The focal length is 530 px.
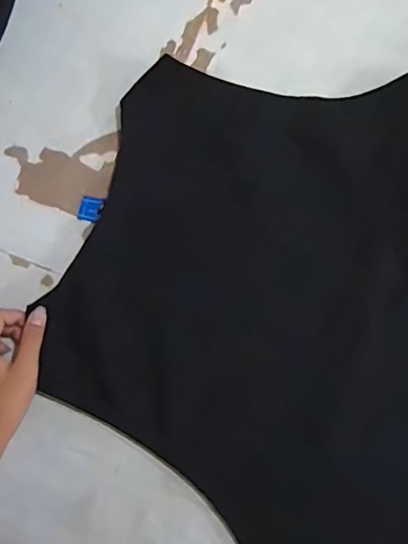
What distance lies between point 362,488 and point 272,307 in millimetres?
190

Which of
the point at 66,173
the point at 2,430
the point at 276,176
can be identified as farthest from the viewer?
the point at 276,176

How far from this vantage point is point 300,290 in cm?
60.8

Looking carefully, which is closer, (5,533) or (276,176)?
(5,533)

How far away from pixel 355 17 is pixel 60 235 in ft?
1.29

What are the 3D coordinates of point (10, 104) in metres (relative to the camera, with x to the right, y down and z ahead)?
(-0.198, -0.172, 0.514)

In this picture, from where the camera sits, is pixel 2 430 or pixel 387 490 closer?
pixel 2 430

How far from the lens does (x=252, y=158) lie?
574 mm

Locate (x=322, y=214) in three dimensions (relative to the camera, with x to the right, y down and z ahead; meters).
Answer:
(0.132, -0.067, 0.591)

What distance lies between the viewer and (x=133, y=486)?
47.1cm

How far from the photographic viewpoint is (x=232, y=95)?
0.53 meters

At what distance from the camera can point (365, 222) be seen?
582 mm

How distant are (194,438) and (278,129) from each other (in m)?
0.34

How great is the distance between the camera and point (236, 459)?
0.60m

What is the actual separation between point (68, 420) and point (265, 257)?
0.889 ft

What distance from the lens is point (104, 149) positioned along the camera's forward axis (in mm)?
519

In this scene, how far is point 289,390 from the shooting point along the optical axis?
23.85 inches

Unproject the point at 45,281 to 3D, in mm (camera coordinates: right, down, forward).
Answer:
(-148, 7, 497)

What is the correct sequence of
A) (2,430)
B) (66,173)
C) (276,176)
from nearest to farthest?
(2,430) < (66,173) < (276,176)

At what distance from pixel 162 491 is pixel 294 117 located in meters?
0.38

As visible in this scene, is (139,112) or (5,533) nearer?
(5,533)

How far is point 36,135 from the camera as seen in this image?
515 mm

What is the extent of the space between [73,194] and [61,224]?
0.03 m
